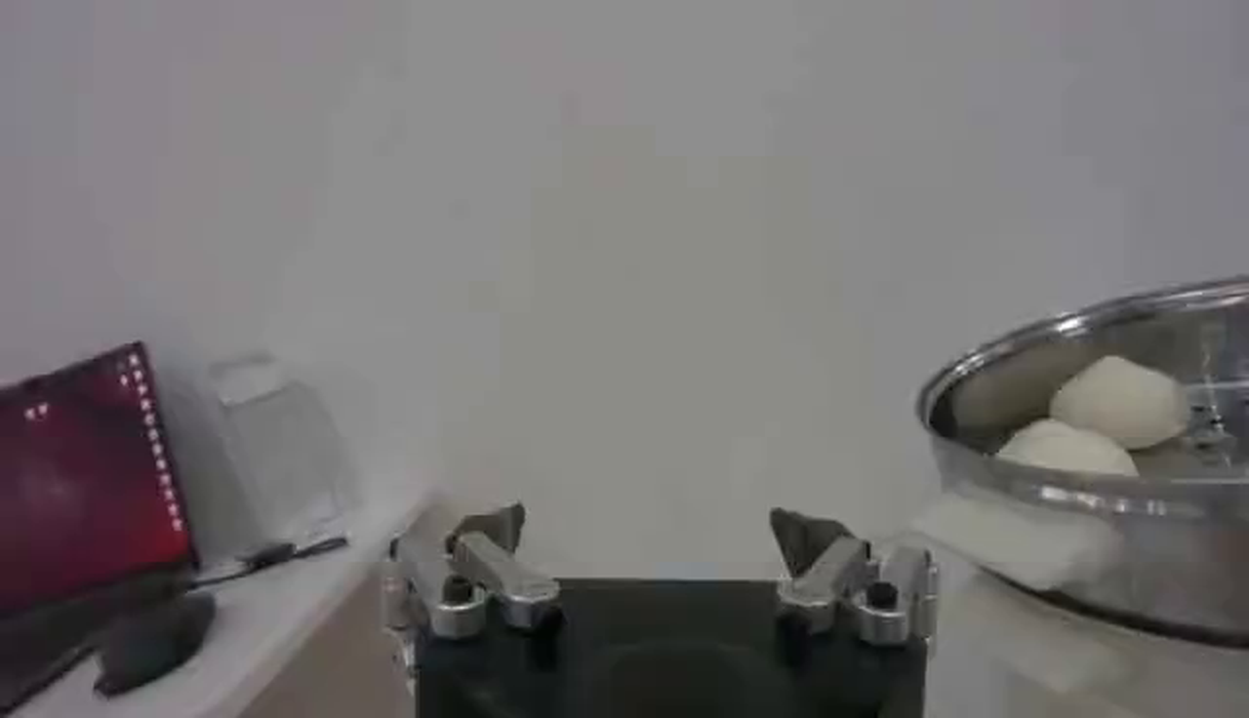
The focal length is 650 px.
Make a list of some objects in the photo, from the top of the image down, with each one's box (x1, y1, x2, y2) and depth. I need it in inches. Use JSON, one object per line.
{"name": "metal steamer pot", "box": [917, 277, 1249, 648], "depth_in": 10.4}
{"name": "red screen monitor", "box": [0, 343, 195, 615], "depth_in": 27.3}
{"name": "clear plastic container", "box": [209, 353, 355, 544], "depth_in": 26.9}
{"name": "white steamed bun", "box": [1050, 355, 1190, 449], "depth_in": 16.2}
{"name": "white steamed bun", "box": [997, 419, 1138, 476], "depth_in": 14.4}
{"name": "black computer mouse", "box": [96, 595, 215, 697], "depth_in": 18.1}

